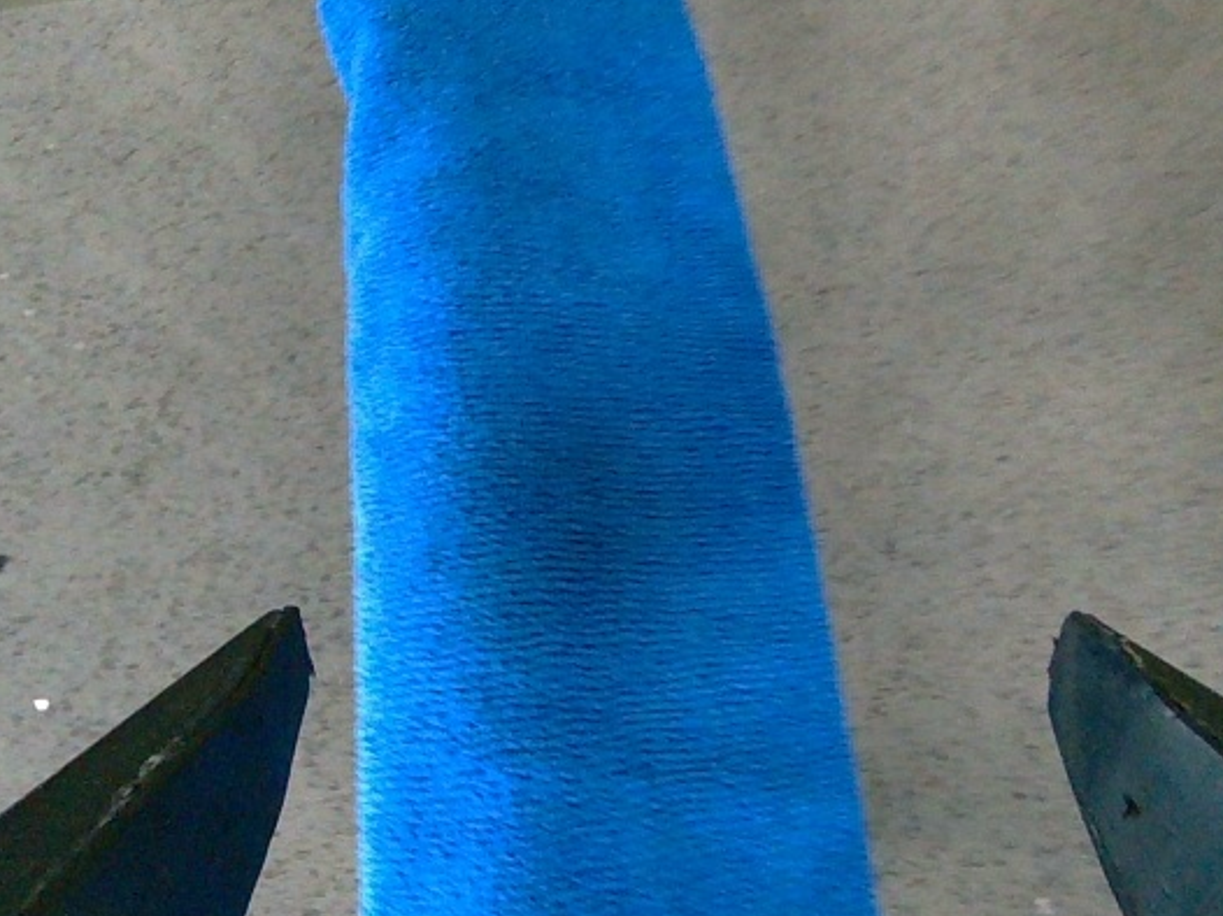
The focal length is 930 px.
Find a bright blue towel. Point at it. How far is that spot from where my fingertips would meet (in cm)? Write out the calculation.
Where the fingertips would meet: pixel (667, 649), depth ≈ 10.2 cm
Bright blue towel: pixel (610, 793), depth ≈ 17.0 cm
Forward = object depth - fingertip depth = 17.0 - 10.2 = 6.8 cm
Right of the fingertips ≈ -0.4 cm
Down from the fingertips ≈ 4.1 cm
Total distance = √(forward² + right² + down²) = √(6.8² + (-0.4)² + 4.1²) = 8.0 cm
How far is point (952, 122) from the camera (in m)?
0.387
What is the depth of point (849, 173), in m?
0.384
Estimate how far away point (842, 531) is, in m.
0.335
